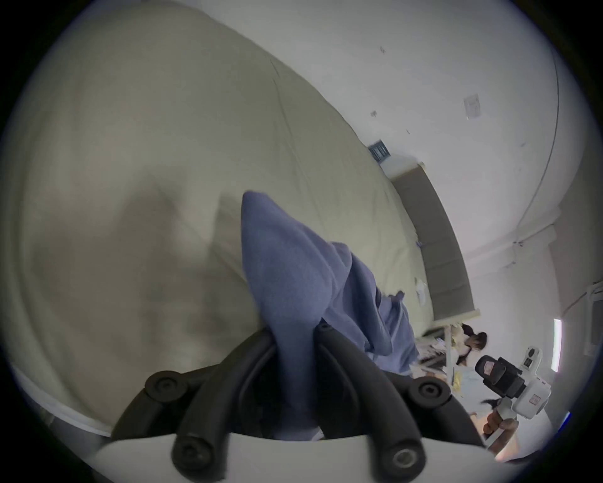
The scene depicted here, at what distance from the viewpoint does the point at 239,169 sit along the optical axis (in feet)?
0.576

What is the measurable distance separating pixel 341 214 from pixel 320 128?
11.56 inches

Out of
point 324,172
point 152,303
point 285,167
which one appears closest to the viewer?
point 152,303

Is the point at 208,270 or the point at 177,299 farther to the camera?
the point at 208,270

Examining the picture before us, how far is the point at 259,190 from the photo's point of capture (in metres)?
0.189

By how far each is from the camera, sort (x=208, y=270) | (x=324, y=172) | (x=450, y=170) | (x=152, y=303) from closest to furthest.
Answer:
(x=152, y=303) → (x=208, y=270) → (x=324, y=172) → (x=450, y=170)

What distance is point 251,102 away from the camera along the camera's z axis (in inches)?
9.15

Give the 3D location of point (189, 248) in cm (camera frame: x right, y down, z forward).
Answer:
(-8.3, 0.5, 11.6)

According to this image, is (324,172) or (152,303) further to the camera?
(324,172)

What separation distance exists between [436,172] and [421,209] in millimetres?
640

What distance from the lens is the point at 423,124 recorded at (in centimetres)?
89.5

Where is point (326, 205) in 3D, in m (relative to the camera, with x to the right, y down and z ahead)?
(0.041, -0.062, 0.294)

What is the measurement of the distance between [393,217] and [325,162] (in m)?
0.517

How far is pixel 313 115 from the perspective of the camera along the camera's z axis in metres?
0.448

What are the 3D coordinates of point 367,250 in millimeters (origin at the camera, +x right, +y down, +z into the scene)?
(144, 19, 372)

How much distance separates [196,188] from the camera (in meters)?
0.132

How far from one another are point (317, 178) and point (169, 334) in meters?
0.301

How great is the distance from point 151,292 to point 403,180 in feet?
5.143

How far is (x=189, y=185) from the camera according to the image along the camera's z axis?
128 mm

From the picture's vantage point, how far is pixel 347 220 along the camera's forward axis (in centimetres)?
33.8

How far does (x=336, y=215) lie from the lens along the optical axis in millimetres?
311

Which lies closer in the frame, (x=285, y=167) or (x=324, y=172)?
(x=285, y=167)

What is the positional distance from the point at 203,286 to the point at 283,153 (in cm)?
22.0
